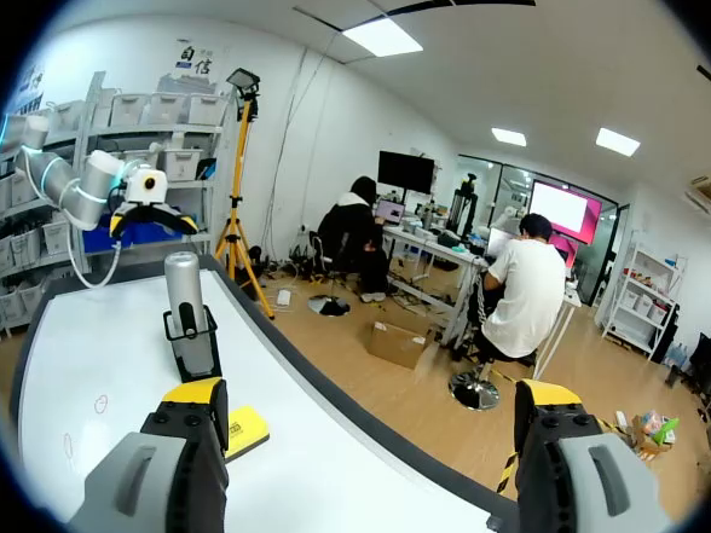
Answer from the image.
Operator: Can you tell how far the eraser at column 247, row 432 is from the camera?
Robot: It's roughly 9.8 in from the lens.
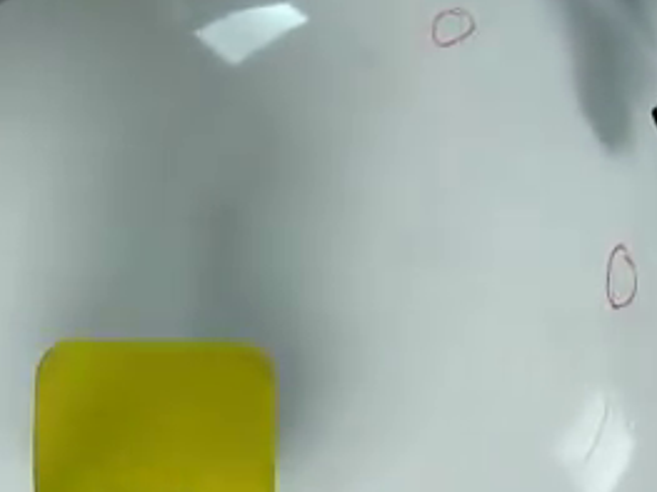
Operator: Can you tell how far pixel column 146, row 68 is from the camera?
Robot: It's roughly 8.0 in from the lens.
